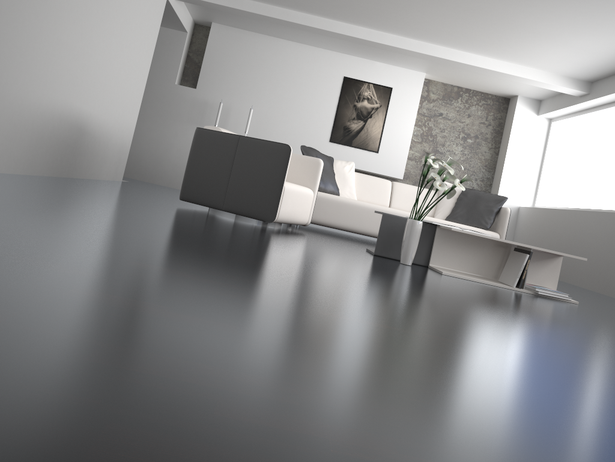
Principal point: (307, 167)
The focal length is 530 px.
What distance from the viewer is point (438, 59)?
21.9 ft

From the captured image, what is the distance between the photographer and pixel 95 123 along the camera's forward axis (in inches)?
198

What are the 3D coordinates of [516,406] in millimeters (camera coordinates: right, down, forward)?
(396, 452, 1002)

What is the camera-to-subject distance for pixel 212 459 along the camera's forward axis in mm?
568

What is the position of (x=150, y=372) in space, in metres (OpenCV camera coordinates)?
(-0.23, 0.30, 0.76)

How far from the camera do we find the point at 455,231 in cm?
381

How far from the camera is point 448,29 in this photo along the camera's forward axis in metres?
5.97

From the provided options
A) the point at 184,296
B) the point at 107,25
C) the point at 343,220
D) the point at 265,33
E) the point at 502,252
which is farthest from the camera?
the point at 265,33

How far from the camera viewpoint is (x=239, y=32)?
7.81 meters

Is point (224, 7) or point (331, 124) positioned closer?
point (224, 7)

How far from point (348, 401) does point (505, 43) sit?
5902 mm

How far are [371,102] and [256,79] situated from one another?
1.74 m

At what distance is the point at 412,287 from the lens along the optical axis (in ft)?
8.06

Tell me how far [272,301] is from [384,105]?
21.8ft

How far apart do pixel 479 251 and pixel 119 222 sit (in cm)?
256

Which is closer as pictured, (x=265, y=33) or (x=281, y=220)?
(x=281, y=220)

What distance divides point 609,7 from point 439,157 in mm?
3784

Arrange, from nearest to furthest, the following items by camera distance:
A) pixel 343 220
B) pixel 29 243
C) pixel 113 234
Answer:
pixel 29 243 → pixel 113 234 → pixel 343 220

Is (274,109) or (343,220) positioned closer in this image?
(343,220)

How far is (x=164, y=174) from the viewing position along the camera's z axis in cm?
766

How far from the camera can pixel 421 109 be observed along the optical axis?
817cm

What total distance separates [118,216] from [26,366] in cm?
201

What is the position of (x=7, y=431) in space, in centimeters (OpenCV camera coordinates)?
(-30, 27, 53)
